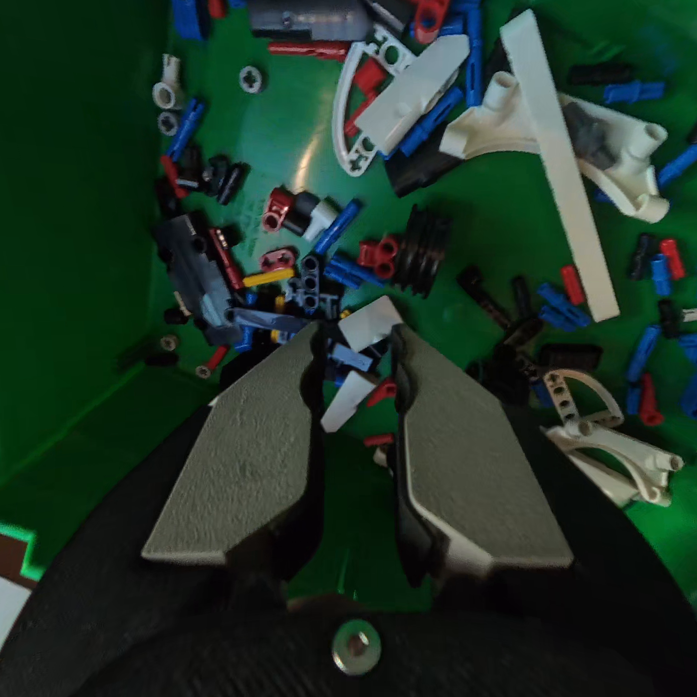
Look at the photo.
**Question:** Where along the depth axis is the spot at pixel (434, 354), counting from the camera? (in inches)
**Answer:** 4.4 in

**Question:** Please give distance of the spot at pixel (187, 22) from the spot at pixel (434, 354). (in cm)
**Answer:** 12.9 cm

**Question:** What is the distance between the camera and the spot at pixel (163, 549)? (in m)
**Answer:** 0.064 m

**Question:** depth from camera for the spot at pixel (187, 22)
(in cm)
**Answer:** 13.3 cm

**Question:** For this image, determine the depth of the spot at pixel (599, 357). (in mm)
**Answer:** 160 mm

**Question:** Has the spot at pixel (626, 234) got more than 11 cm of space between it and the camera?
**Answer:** yes

